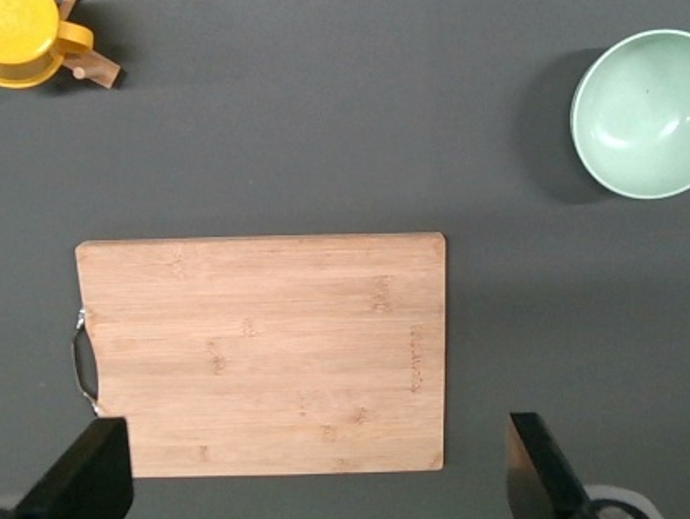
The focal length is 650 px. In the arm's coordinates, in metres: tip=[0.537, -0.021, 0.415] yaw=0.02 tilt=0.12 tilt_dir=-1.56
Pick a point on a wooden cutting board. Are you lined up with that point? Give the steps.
Wooden cutting board: pixel (269, 354)
Going straight down, the gripper lands at: (350, 182)
Gap right in the picture: about -0.079 m
Gap up in the picture: about -0.158 m
Picture right, in the arm's axes = (cos(yaw), sin(yaw)) = (cos(0.02), sin(0.02)) = (1.000, 0.020)
Picture up, in the arm's axes = (-sin(yaw), cos(yaw)) = (-0.020, 1.000)
Move = gap right * picture right + gap up * picture up = -0.079 * (1.000, 0.020) + (-0.158) * (-0.020, 1.000) = (-0.076, -0.160) m
Target = tip + move = (0.537, -0.021) + (-0.076, -0.160) = (0.461, -0.181) m
Length of the move = sqrt((-0.076)^2 + (-0.160)^2) = 0.177 m
Lined up (within 0.02 m)? 0.177 >= 0.02, so no
